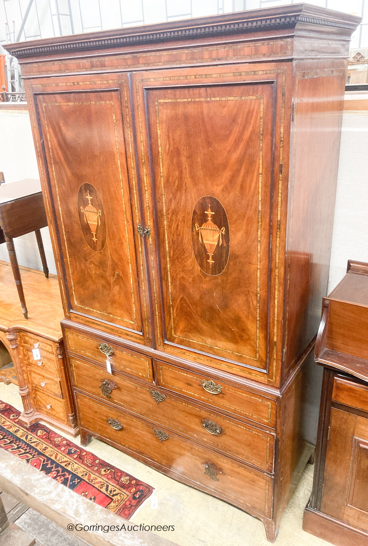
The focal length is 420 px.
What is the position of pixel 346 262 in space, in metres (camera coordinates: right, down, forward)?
(0.79, -0.05, 2.03)

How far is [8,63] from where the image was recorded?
3.43 m

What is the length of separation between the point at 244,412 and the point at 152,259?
0.75 m

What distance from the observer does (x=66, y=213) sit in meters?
1.96

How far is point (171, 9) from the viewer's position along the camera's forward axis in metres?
2.41

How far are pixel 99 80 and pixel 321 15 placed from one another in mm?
800

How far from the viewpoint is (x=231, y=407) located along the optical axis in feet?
5.87

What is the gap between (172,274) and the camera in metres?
1.74

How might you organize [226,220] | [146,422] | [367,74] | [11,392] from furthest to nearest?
[11,392]
[146,422]
[367,74]
[226,220]

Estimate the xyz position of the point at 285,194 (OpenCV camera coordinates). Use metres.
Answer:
(0.32, -0.25, 1.35)

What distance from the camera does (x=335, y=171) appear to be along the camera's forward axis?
1857 millimetres

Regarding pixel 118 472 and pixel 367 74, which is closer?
pixel 367 74

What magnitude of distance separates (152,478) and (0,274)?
6.37 ft

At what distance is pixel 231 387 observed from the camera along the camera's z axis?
1753 mm

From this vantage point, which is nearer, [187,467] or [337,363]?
[337,363]

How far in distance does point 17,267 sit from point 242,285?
1541mm

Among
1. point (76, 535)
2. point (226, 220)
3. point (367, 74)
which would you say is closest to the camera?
point (76, 535)

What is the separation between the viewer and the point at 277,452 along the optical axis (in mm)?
1739

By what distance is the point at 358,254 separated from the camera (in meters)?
1.99

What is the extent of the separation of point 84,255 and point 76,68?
2.64ft

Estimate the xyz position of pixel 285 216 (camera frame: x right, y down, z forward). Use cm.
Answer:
(33, -19, 137)

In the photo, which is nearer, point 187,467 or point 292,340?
point 292,340

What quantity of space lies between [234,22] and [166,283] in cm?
98
